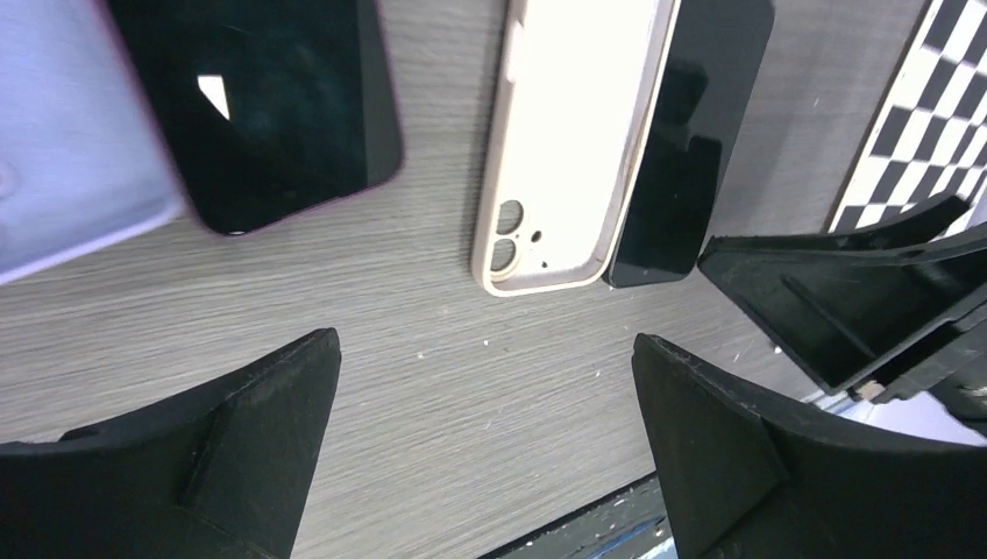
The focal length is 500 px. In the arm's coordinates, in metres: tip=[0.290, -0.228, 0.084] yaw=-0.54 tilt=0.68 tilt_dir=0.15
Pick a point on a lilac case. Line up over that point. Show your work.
Lilac case: pixel (91, 191)
Where the gripper would land: (395, 262)
Offset right in the image: about -0.087 m
Offset up in the image: about 0.042 m
Image right, in the arm's axes = (cos(yaw), sin(yaw)) = (cos(-0.54), sin(-0.54)) = (0.858, -0.514)
Image up, in the arm's axes = (-sin(yaw), cos(yaw)) = (0.514, 0.858)
Move = offset right * image right + offset up * image up = -0.087 * (0.858, -0.514) + 0.042 * (0.514, 0.858) = (-0.053, 0.081) m
Goal = tip + move = (0.290, -0.228) + (-0.053, 0.081) = (0.237, -0.147) m
Distance to move = sqrt((-0.053)^2 + 0.081^2) = 0.097 m
Lined up before the move (within 0.02 m)? 0.097 >= 0.02, so no
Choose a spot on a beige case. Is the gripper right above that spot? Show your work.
Beige case: pixel (584, 46)
Where the gripper would land: (395, 262)
Offset right in the image: about 0.084 m
Offset up in the image: about 0.078 m
Image right, in the arm's axes = (cos(yaw), sin(yaw)) = (cos(-0.54), sin(-0.54)) = (0.858, -0.514)
Image up, in the arm's axes = (-sin(yaw), cos(yaw)) = (0.514, 0.858)
Move = offset right * image right + offset up * image up = 0.084 * (0.858, -0.514) + 0.078 * (0.514, 0.858) = (0.112, 0.024) m
Goal = tip + move = (0.290, -0.228) + (0.112, 0.024) = (0.402, -0.204) m
Distance to move = sqrt(0.112^2 + 0.024^2) = 0.115 m
Lined up (within 0.02 m)? 0.115 >= 0.02, so no
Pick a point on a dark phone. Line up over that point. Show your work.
Dark phone: pixel (721, 37)
Where the gripper would land: (395, 262)
Offset right in the image: about 0.163 m
Offset up in the image: about 0.082 m
Image right, in the arm's axes = (cos(yaw), sin(yaw)) = (cos(-0.54), sin(-0.54)) = (0.858, -0.514)
Image up, in the arm's axes = (-sin(yaw), cos(yaw)) = (0.514, 0.858)
Move = offset right * image right + offset up * image up = 0.163 * (0.858, -0.514) + 0.082 * (0.514, 0.858) = (0.182, -0.013) m
Goal = tip + move = (0.290, -0.228) + (0.182, -0.013) = (0.472, -0.241) m
Distance to move = sqrt(0.182^2 + (-0.013)^2) = 0.182 m
Lined up before the move (within 0.02 m)? 0.182 >= 0.02, so no
